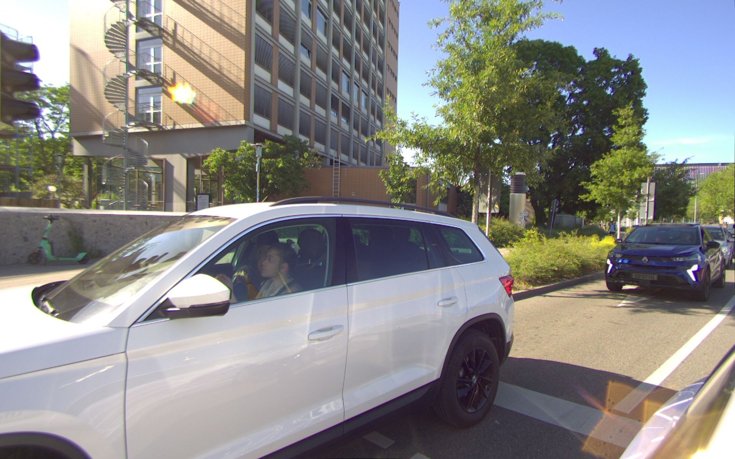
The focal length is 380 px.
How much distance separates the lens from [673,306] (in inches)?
281

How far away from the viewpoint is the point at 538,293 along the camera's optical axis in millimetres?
8295

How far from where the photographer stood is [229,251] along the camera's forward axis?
1851 millimetres

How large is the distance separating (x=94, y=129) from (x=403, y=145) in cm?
3354

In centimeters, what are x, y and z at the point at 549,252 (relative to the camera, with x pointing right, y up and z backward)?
(539, -76, -1094)

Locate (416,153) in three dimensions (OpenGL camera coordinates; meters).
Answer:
(1.36, 1.74, -9.65)

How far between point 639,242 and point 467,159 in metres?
4.23

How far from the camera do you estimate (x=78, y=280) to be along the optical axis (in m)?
2.47

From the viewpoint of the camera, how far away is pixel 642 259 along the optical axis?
8.03 m

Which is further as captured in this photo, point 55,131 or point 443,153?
point 55,131

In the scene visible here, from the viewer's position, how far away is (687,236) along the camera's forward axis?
30.1 ft

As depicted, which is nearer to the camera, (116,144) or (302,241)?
(302,241)

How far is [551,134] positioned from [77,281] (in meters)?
38.9

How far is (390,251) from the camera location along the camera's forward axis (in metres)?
2.67

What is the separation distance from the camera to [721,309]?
6838 millimetres

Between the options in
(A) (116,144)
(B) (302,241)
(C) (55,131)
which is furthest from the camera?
(C) (55,131)

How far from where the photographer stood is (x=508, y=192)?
26.5 metres

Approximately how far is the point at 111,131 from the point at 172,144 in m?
6.04

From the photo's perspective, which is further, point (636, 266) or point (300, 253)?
point (636, 266)

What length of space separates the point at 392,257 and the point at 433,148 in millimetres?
5262

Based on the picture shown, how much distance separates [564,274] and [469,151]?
4776mm

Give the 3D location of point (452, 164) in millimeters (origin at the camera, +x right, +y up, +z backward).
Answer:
(2101, 1363, -8894)

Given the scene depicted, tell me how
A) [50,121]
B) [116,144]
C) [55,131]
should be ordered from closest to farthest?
[116,144]
[55,131]
[50,121]
